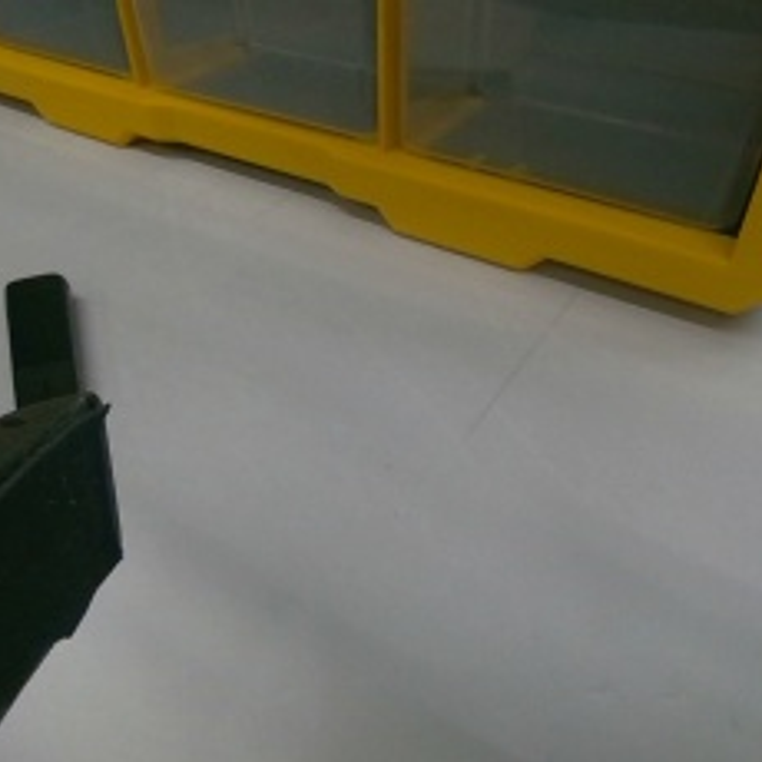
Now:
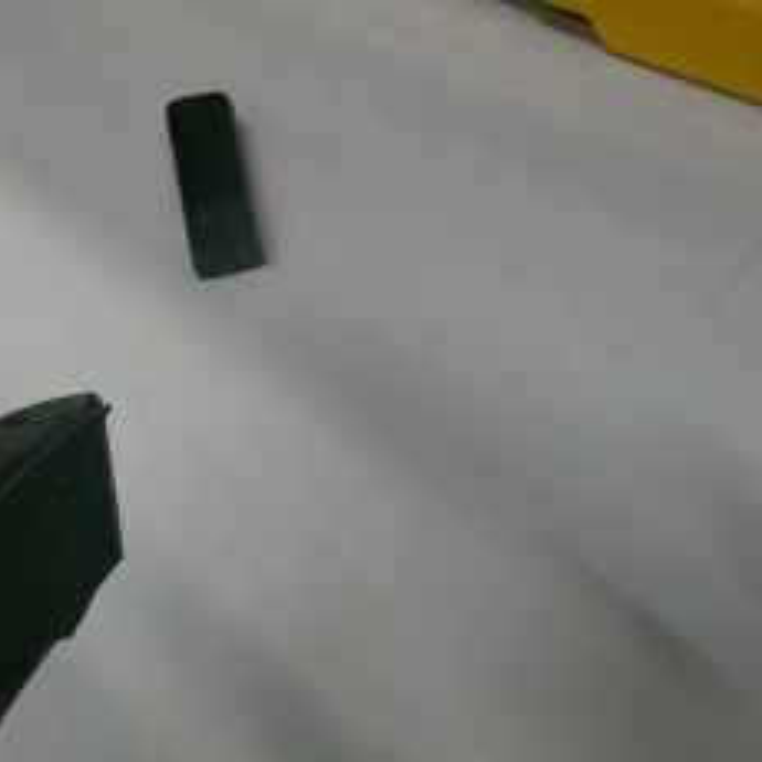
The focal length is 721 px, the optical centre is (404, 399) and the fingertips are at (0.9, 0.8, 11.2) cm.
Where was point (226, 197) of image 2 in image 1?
[53, 360]
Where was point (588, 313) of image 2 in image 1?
[368, 440]
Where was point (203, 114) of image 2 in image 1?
[38, 292]
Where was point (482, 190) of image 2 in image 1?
[285, 345]
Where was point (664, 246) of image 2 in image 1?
[433, 383]
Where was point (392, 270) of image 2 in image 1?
[203, 415]
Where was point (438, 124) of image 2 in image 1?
[252, 294]
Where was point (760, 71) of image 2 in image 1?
[510, 245]
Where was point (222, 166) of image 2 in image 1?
[52, 334]
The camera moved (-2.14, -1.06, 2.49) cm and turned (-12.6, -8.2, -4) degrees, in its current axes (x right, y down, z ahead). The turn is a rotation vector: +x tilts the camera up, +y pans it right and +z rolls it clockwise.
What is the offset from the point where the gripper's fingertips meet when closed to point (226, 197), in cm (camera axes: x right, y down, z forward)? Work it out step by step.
In image 1: (53, 360)
Lens distortion: small
With the camera's turn undone = (53, 360) rotated by (12.6, 8.2, 4) degrees = (171, 182)
Parallax in x = 171 - 226 = -55 px
Pixels from centre = 171 - 404 = -233 px
Depth = (focal length * move right - pixels from centre * move ahead) / parallax = (721 * (-2.14) - (-233) * 2.49) / (-55) = (-1542.94 - (-580.17)) / (-55) = -962.77 / (-55) = 17.5 cm
Right of the camera = (x - centre x) * depth / focal length = (226 - 404) * 17.5 / 721 = -4.3 cm
Down from the camera = (y - centre y) * depth / focal length = (197 - 399) * 17.5 / 721 = -4.9 cm
From the fingertips = (right, down, depth) - fingertips = (-4.3, -4.9, 17.5) - (0.9, 0.8, 11.2) = (-5.2, -5.7, 6.3) cm
Would closing now pinch that exact spot? no
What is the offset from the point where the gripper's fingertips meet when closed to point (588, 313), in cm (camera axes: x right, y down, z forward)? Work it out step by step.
In image 1: (368, 440)
Lens distortion: small
With the camera's turn undone = (368, 440) rotated by (12.6, 8.2, 4) degrees = (475, 281)
Parallax in x = 475 - 588 = -113 px
Pixels from centre = 475 - 404 = 71 px
Depth = (focal length * move right - pixels from centre * move ahead) / parallax = (721 * (-2.14) - 71 * 2.49) / (-113) = (-1542.94 - 176.79) / (-113) = -1719.73 / (-113) = 15.2 cm
Right of the camera = (x - centre x) * depth / focal length = (588 - 404) * 15.2 / 721 = 3.9 cm
Down from the camera = (y - centre y) * depth / focal length = (313 - 399) * 15.2 / 721 = -1.8 cm
From the fingertips = (right, down, depth) - fingertips = (3.9, -1.8, 15.2) - (0.9, 0.8, 11.2) = (3.0, -2.6, 4.0) cm
Would closing now pinch that exact spot? no
